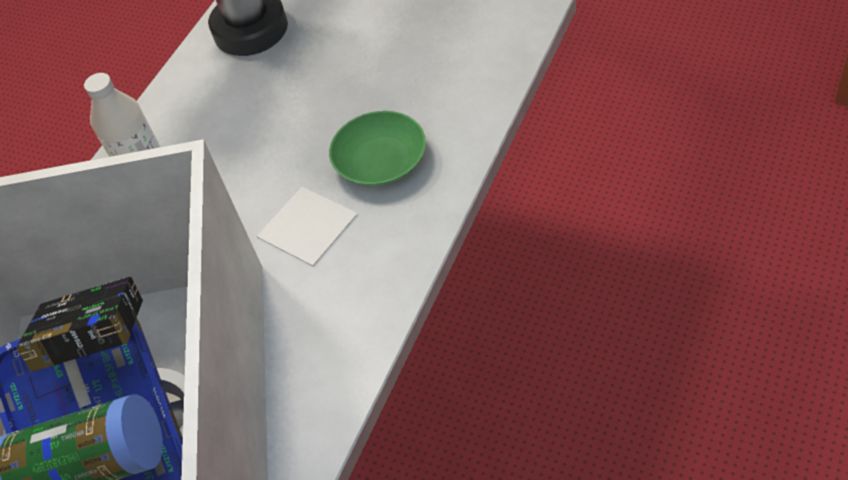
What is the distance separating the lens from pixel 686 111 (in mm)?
2040

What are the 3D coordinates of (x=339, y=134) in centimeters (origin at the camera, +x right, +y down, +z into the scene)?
(-10.5, -13.1, 124.1)

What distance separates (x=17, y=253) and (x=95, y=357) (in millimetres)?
187

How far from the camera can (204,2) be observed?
2.475 m

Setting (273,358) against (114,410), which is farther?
(273,358)

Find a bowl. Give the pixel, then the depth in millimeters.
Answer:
(377, 148), 1249 millimeters

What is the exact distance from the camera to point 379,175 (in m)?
1.222

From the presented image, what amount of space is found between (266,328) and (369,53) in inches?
17.50

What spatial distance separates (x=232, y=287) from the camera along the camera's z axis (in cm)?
100.1

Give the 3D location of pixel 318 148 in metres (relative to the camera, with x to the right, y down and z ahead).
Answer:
(-0.134, -0.116, 1.269)

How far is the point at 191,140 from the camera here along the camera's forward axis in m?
1.309

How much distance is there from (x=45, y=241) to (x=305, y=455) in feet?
1.190

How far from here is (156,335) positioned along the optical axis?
1125 mm

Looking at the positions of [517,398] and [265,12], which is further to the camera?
[517,398]

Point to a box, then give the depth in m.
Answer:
[81,324], 0.880 m

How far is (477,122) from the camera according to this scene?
1258 millimetres

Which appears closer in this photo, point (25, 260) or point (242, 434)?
point (242, 434)

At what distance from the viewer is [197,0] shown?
97.80 inches

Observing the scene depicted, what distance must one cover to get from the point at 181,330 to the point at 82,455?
0.933ft
